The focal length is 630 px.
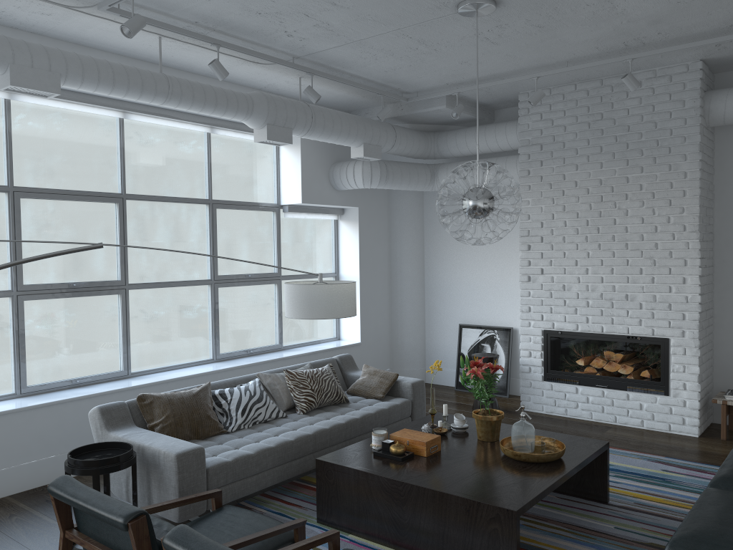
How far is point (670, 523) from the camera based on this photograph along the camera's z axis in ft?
12.3

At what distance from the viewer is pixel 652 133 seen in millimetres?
5605

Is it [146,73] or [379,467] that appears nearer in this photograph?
[379,467]

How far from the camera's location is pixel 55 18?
166 inches

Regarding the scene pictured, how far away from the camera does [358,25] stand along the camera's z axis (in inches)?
174

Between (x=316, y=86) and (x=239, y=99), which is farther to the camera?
(x=316, y=86)

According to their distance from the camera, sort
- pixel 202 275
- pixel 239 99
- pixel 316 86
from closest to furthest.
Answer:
pixel 239 99, pixel 316 86, pixel 202 275

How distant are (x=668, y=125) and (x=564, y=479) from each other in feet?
11.6

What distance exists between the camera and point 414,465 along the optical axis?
12.1 feet

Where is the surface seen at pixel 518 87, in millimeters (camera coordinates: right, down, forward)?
(1488, -1831, 6208)

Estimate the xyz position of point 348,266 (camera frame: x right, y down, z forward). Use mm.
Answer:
(-206, -97, 7470)

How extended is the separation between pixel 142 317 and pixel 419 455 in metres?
19.8

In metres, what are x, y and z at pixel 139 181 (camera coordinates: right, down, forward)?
(-8.17, -3.37, 22.90)

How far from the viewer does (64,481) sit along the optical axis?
269 cm

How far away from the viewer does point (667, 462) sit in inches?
190

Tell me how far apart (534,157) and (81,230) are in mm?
18115

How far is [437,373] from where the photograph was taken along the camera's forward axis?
7.79 metres

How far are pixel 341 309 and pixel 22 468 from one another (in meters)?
2.67

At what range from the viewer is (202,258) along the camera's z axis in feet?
80.4

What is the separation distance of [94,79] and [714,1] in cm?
403

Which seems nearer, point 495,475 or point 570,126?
point 495,475

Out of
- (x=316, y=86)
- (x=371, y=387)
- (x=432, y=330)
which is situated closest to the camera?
(x=371, y=387)

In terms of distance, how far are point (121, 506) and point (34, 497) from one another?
2433mm
